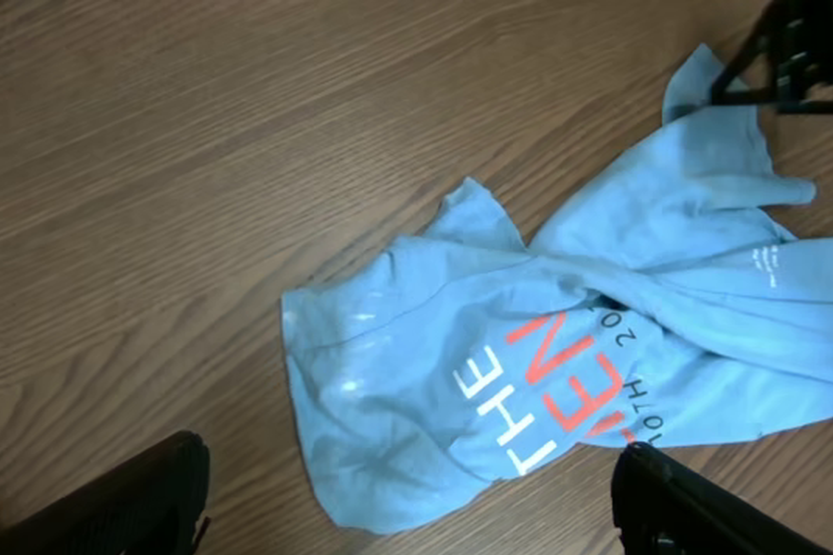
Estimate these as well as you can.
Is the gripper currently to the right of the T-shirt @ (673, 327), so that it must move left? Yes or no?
No.
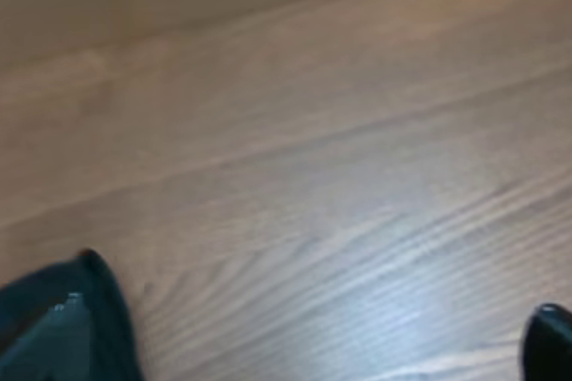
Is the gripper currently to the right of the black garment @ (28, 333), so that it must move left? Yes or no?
Yes.
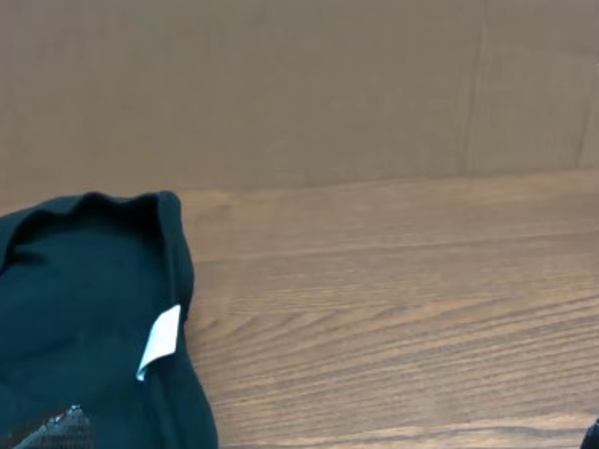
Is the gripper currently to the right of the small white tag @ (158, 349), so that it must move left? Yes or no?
Yes.
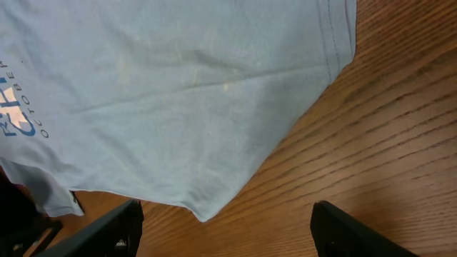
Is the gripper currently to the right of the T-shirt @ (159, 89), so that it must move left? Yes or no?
Yes.
